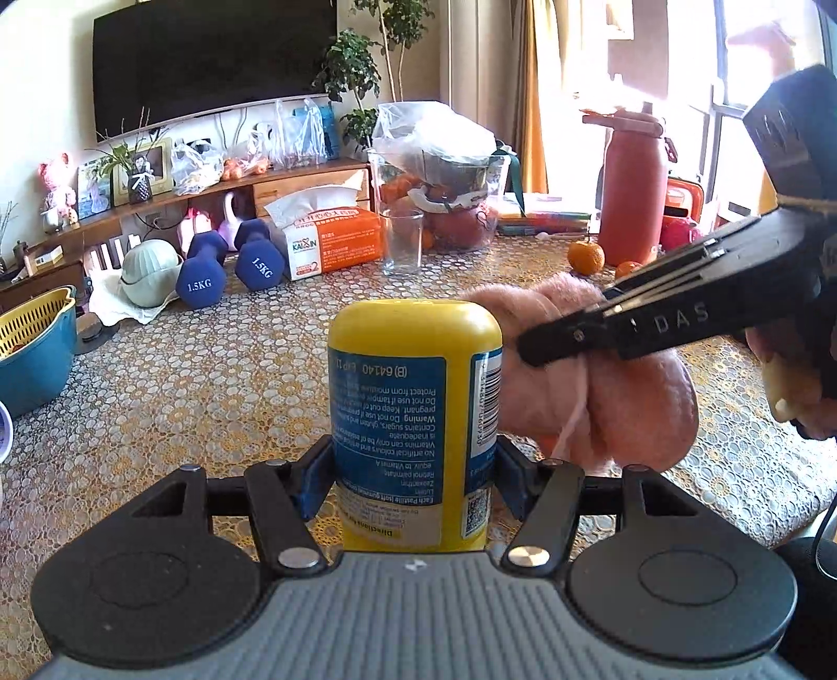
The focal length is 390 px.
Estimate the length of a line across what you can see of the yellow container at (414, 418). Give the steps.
True span ~ 4.8 cm
Opposite edges: (330, 426), (497, 426)
Span in pixels = 497 - 330 = 167 px
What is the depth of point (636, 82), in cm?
167.9
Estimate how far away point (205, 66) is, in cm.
120.7
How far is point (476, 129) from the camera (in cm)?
54.0
